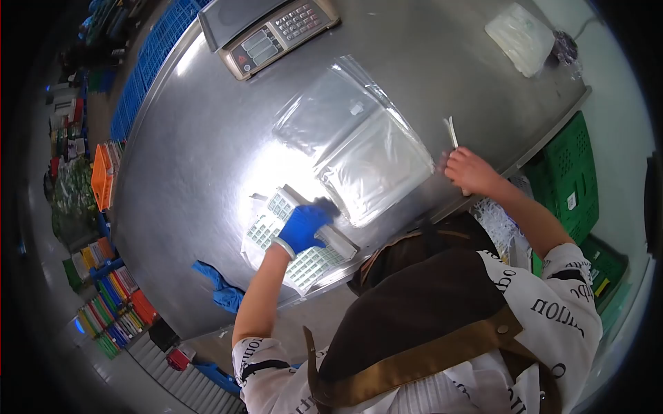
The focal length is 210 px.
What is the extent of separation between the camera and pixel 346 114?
45.1 cm

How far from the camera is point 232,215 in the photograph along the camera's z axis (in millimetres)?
572

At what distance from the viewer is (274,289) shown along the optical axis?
37.0 cm

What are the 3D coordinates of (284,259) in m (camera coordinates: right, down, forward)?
(-0.103, 0.104, 0.402)

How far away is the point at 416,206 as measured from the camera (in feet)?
1.66

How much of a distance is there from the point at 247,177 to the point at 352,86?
13.97 inches

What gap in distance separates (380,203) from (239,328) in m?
0.40

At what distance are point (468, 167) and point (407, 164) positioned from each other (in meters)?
0.14

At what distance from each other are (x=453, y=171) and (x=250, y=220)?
534 mm

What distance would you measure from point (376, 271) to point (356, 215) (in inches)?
6.21

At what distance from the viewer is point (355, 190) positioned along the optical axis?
491 millimetres

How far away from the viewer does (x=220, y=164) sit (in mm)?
535

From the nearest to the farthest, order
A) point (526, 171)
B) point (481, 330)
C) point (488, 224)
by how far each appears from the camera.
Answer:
point (481, 330)
point (526, 171)
point (488, 224)

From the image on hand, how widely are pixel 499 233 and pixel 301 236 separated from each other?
921mm

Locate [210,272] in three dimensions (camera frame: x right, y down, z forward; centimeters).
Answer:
(-44.7, 23.6, 63.2)

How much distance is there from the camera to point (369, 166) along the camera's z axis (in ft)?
1.56

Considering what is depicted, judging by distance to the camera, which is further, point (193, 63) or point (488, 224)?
point (488, 224)

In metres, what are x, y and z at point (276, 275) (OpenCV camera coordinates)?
(-0.117, 0.133, 0.381)

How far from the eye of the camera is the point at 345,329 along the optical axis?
248 millimetres

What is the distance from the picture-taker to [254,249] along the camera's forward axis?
1.923ft

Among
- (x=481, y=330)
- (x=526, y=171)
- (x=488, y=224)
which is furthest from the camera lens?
(x=488, y=224)

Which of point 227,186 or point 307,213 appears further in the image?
point 227,186

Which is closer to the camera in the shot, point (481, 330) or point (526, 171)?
point (481, 330)
